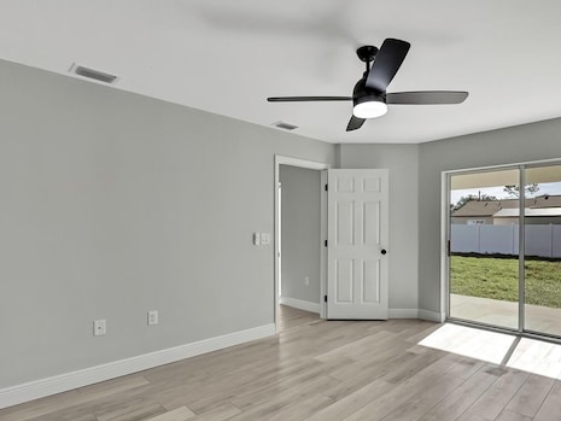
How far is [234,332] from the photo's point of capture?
3.94 metres

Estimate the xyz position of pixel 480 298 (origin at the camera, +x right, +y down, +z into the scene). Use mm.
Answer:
(2810, 1233, 4565)

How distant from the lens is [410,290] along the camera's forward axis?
482cm

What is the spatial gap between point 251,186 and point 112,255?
1.62m

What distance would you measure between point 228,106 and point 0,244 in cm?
218

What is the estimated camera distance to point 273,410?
2472 millimetres

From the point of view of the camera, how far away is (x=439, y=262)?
4591 mm

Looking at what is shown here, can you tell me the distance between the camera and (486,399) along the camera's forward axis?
2.45 m

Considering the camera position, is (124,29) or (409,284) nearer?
(124,29)

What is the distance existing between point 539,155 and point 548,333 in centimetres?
207

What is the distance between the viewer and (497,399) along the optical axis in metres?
2.44

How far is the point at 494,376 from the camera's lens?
9.27ft

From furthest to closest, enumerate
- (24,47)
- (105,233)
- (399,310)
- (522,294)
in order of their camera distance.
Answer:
(399,310), (522,294), (105,233), (24,47)

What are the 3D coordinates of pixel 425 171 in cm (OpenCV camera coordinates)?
(208, -55, 483)

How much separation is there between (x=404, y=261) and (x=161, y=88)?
371 centimetres

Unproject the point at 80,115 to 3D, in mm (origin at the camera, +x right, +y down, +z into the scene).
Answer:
(-1619, -773, 3120)

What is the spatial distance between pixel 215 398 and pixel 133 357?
101 centimetres

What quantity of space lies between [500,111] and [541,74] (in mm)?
895

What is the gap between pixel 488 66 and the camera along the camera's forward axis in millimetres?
2525

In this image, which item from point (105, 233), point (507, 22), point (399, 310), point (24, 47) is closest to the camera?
point (507, 22)

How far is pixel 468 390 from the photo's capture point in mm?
2611

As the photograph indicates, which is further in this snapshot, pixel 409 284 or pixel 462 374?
pixel 409 284
